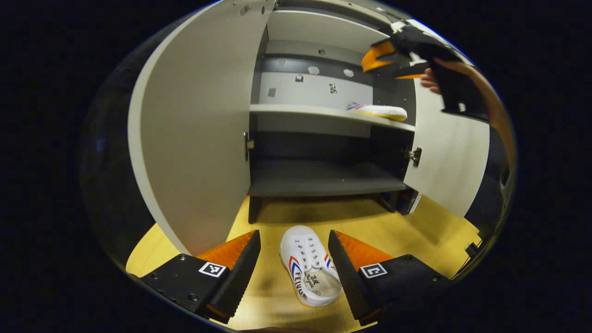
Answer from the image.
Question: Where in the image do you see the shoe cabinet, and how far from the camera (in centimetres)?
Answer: (323, 138), 56.1 cm

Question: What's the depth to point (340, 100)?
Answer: Roughly 52.0 cm from the viewpoint.

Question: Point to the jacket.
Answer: I can't find the jacket in this picture.

